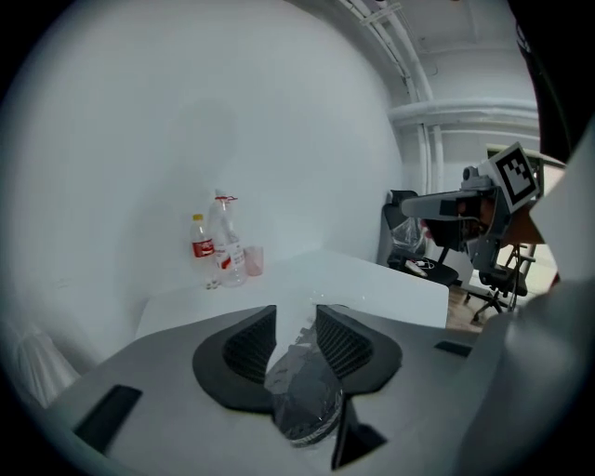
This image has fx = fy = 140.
Query: Find the depth of point column 397, row 173.
Result: 1461mm
Query: Compute the depth of point column 303, row 245 in camera coordinates.
Result: 682mm
Query: Quick sanity check: point column 311, row 260 more than 1000mm out from the camera? Write 1 for yes and 0 for no.
Result: 0
Query: Estimate how far from the lens point column 183, row 296 is.
Result: 352mm
